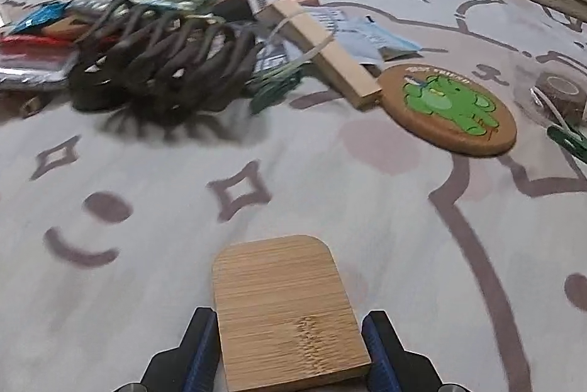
Turn the picture a quarter turn counterclockwise: would the green clip near (577, 147) be below or above the wooden stick near (325, 53)?
Answer:
Above
Which would survive longer if the image were gradually cropped from the left: the green clip near (577, 147) or the wooden stick near (325, 53)?
Answer:
The green clip
